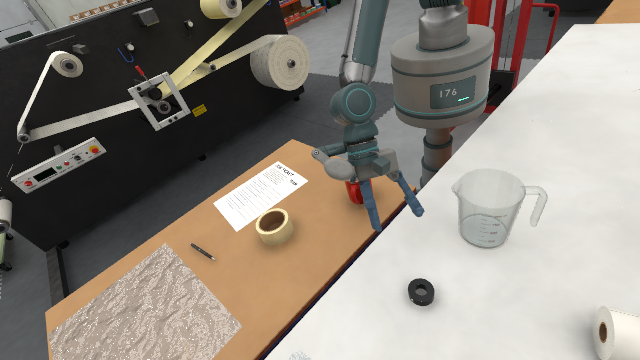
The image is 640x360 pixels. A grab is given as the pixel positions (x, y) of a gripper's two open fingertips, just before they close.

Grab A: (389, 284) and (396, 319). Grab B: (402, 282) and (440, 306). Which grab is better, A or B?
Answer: B

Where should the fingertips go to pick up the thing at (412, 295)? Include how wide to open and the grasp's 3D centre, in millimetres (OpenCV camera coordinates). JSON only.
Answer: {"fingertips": [[402, 292], [440, 295]], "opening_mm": 73, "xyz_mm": [210, 236, 598]}

